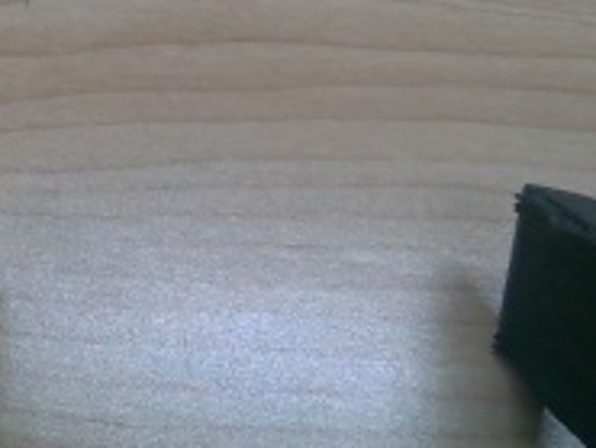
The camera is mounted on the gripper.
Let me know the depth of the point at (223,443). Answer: about 99 mm
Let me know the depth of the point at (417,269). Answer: about 115 mm
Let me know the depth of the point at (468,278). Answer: about 116 mm
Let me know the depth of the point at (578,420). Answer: about 85 mm
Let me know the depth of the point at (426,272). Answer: about 115 mm
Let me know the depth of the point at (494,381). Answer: about 110 mm
